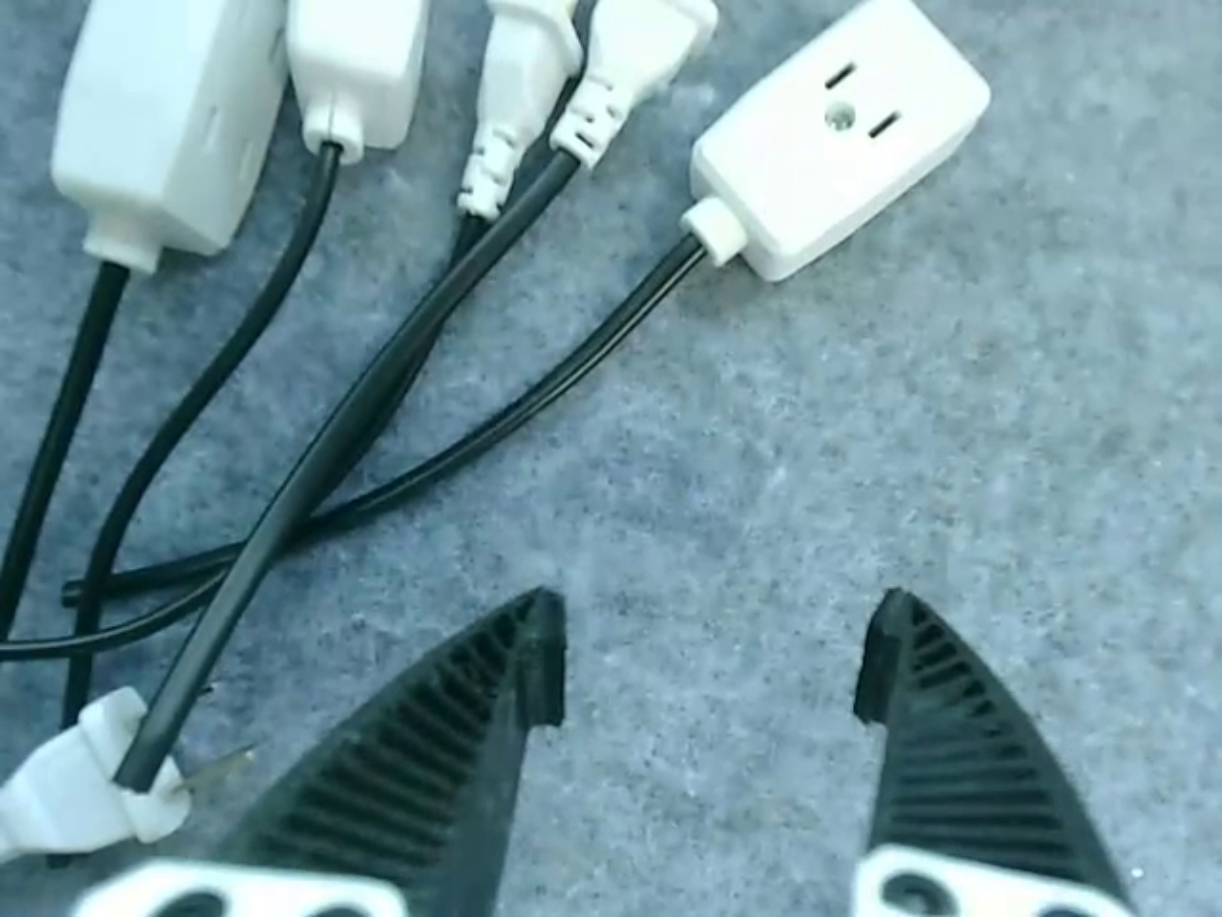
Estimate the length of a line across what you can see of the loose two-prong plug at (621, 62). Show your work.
Physical span ≈ 1.5 cm
Edges: (590, 35), (654, 92)
Apparent span = √((654 − 590)² + (92 − 35)²) = 86 px
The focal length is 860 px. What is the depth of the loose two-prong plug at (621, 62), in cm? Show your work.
Distance from the camera = focal length × physical span / apparent span = 860 × 1.5 / 86 = 15.0 cm
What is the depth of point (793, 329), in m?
0.164
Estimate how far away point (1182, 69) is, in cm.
17.8
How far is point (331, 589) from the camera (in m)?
0.153
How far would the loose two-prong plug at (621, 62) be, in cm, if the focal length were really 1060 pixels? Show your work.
Distance from the camera = focal length × physical span / apparent span = 1060 × 1.5 / 86 = 18.5 cm
